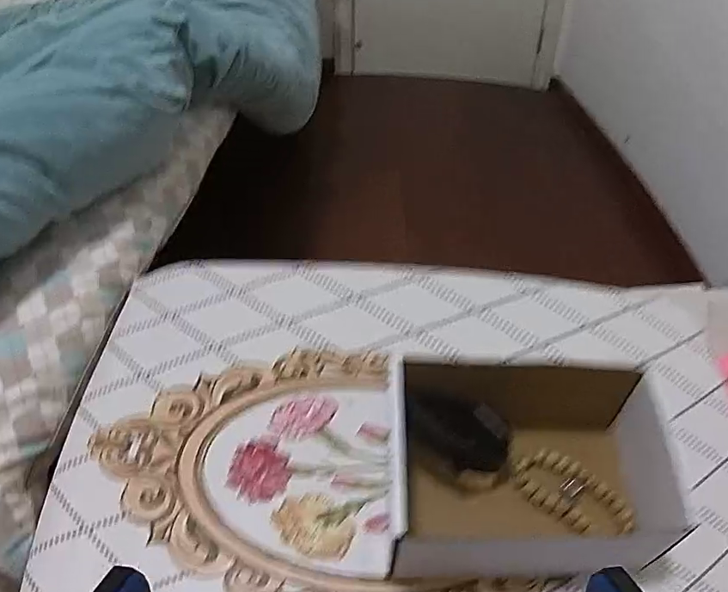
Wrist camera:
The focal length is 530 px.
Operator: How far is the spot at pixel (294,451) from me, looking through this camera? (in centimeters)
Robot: 35 cm
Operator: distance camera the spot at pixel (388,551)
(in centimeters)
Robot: 30 cm
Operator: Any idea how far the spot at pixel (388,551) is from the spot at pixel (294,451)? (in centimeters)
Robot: 10 cm
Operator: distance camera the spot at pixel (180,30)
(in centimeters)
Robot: 63 cm
